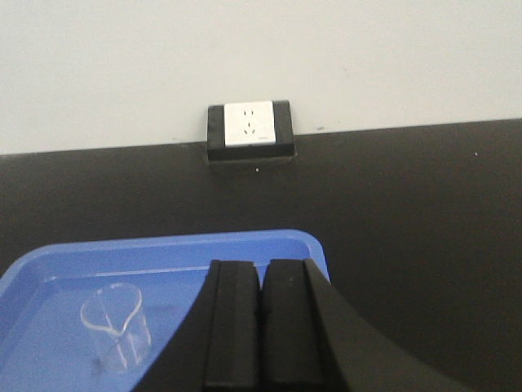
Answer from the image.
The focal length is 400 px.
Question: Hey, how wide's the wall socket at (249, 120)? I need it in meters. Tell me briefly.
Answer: Best guess: 0.09 m.

